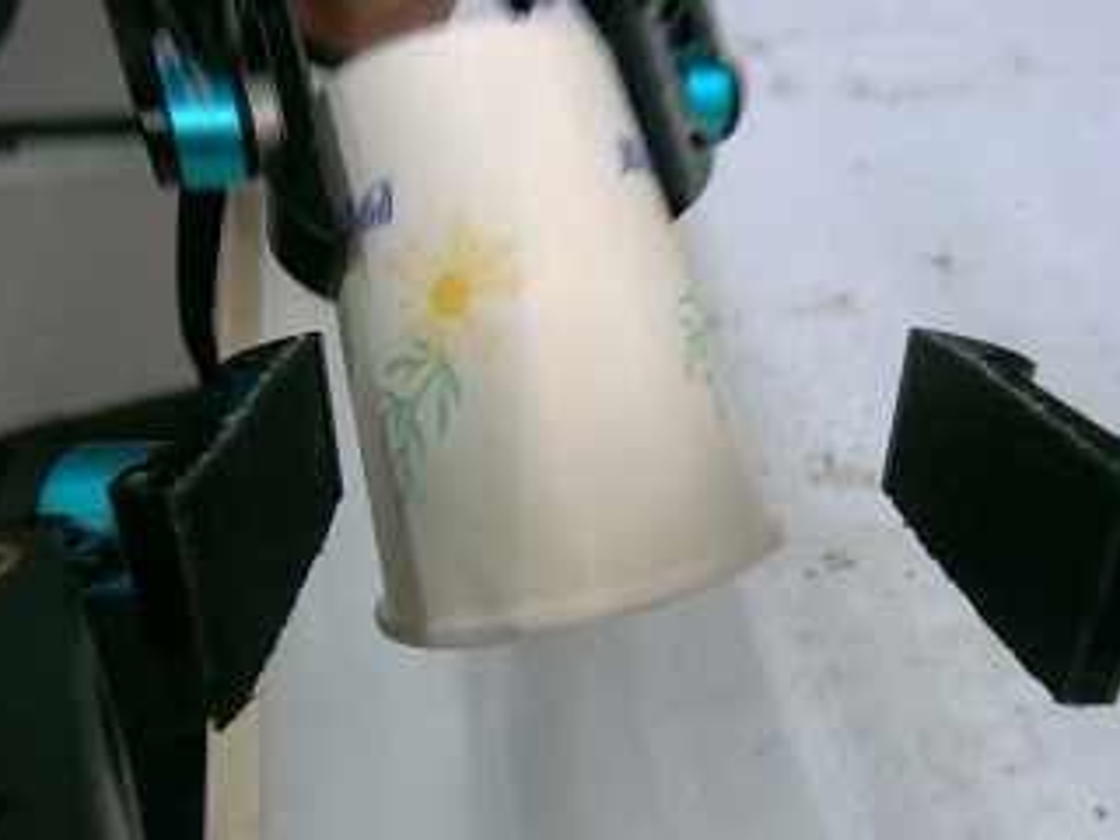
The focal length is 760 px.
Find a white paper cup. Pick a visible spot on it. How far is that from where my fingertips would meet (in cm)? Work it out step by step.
Where the fingertips would meet: at (612, 463), depth: about 11.2 cm
White paper cup: at (565, 488), depth: about 9.3 cm
Forward = object depth - fingertip depth = 9.3 - 11.2 = -1.9 cm
Right of the fingertips: about -0.7 cm
Down from the fingertips: about 0.2 cm
Straight-line distance = sqrt(forward^2 + right^2 + down^2) = sqrt((-1.9)^2 + (-0.7)^2 + 0.2^2) = 2.0 cm
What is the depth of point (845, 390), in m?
0.26
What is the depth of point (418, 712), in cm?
19.2
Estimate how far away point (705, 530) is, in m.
0.10
